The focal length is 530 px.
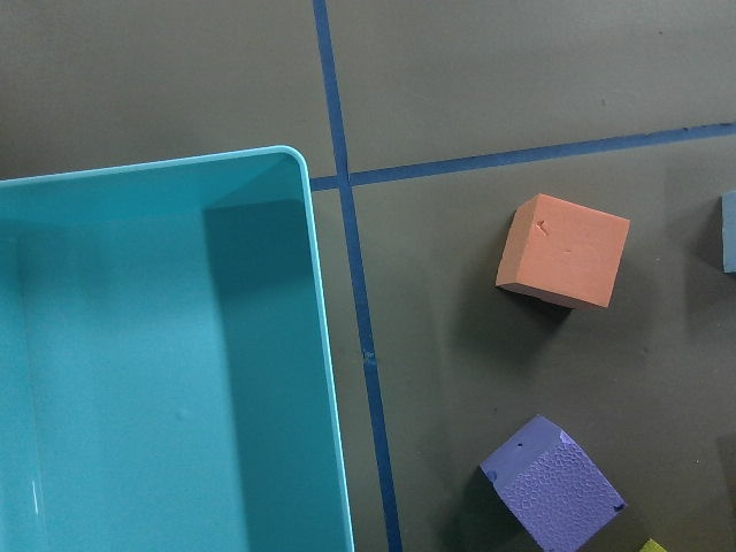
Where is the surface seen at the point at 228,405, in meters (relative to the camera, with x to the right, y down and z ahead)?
(-0.104, 0.093, 0.395)

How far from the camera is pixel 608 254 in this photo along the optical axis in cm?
34.7

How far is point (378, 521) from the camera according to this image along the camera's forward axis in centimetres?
39.5

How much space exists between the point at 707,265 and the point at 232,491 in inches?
15.56

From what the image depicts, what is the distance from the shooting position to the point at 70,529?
0.390 metres

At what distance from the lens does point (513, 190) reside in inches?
16.02

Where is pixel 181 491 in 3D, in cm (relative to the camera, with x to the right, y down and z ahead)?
(-13.7, 15.6, 39.2)

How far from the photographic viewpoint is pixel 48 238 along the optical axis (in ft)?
1.309

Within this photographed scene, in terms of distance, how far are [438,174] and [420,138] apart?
1.21 inches

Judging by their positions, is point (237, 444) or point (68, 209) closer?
point (68, 209)

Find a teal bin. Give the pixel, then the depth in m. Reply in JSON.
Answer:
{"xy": [151, 369], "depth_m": 0.396}

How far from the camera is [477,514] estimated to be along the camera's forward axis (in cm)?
39.6

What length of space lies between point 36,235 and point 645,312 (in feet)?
1.514

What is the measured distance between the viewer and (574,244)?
34.8 centimetres

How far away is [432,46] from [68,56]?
0.279m

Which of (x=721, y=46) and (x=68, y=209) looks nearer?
(x=68, y=209)

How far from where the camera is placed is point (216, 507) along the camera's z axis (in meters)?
0.392
